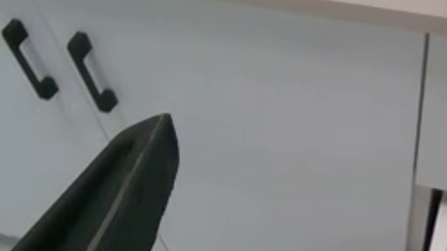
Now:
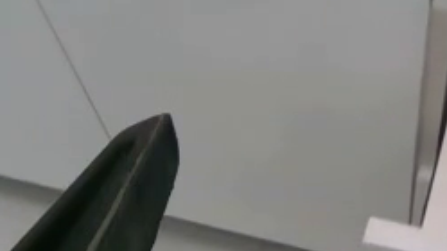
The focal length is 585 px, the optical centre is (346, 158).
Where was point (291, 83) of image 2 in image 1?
[309, 216]
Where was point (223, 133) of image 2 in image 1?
[253, 240]
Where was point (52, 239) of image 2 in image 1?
on the gripper
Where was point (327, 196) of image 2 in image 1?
out of view
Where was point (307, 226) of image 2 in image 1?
out of view
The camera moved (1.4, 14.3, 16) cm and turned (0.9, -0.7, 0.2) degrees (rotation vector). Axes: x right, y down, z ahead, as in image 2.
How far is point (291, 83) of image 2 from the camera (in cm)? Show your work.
In image 1: (309, 216)
Lens distortion: small
With the camera's turn undone = (309, 216) rotated by (-0.9, 0.7, -0.2) degrees = (316, 225)
Disparity in y = 225 - 83 = 142 px
Pixels from centre = 225 - 158 = 67 px
Depth = (focal length · move down - pixels from centre · move ahead) / disparity = (585 · 14.3 - 67 · 16) / 142 = (8365.5 - 1072) / 142 = 7293.5 / 142 = 51.4 cm
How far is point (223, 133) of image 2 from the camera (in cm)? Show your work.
In image 1: (253, 240)
Lens distortion: small
With the camera's turn undone = (253, 240) rotated by (-0.9, 0.7, -0.2) degrees = (260, 250)
Disparity in y = 250 - 133 = 117 px
Pixels from centre = 250 - 158 = 92 px
Depth = (focal length · move down - pixels from centre · move ahead) / disparity = (585 · 14.3 - 92 · 16) / 117 = (8365.5 - 1472) / 117 = 6893.5 / 117 = 58.9 cm
